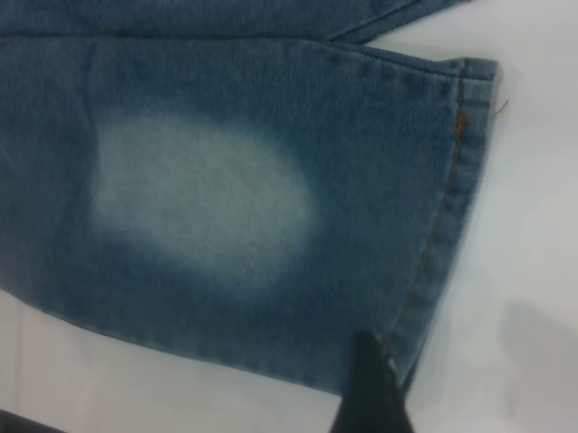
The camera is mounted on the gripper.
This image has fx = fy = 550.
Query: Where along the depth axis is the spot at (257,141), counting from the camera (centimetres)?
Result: 32.1 centimetres
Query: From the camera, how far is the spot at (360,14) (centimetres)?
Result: 29.7 centimetres
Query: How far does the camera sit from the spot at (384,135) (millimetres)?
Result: 285 millimetres
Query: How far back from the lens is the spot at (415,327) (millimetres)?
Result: 274 millimetres
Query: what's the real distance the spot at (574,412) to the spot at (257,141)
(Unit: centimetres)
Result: 21.0 centimetres
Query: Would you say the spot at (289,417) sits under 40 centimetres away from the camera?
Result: yep
